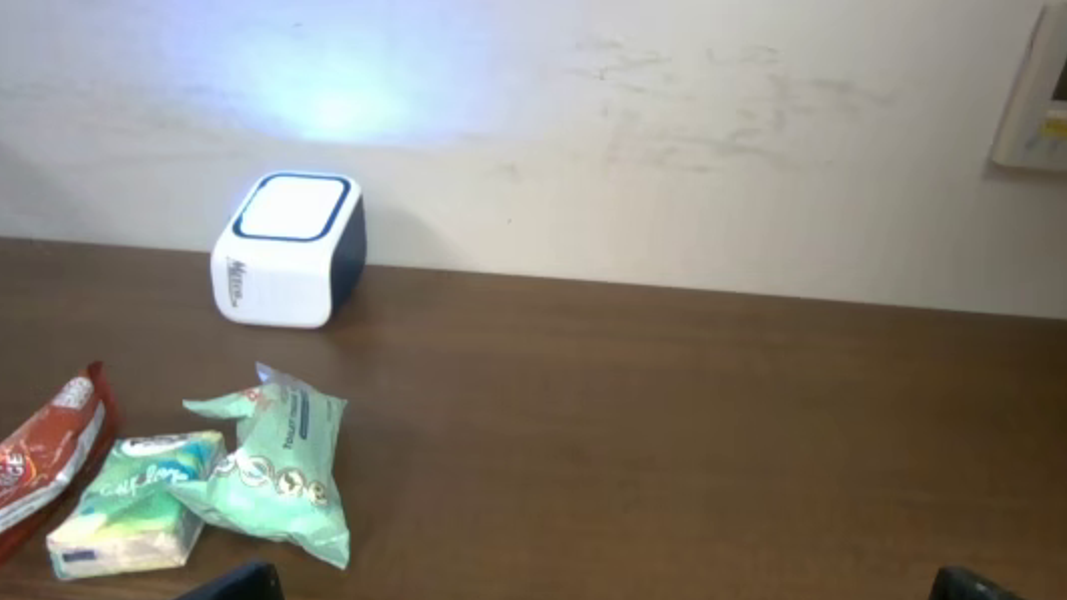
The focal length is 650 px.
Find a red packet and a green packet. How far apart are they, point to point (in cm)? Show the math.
Red packet: at (21, 474), depth ≈ 30.5 cm
Green packet: at (267, 498), depth ≈ 29.7 cm
Difference across the image ≈ 12.2 cm
Depth difference = 30.5 - 29.7 = 0.8 cm
Total distance = √(difference across the image² + depth difference²) = √(12.2² + 0.8²) = 12.2 cm
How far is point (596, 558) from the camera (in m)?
0.324
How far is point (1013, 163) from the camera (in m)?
0.551
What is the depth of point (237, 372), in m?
0.448
